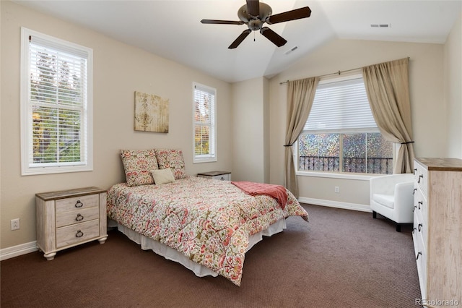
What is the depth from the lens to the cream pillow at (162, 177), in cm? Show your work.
Opposite edges: (152, 178), (173, 174)
True span parallel to the image plane ≈ 33.2 cm
Span in the image = √((173 - 152)² + (178 - 174)²) = 21 px
Focal length ≈ 220 px
Distance = focal length × true span / span in the image = 220 × 33.2 / 21 = 347.8 cm
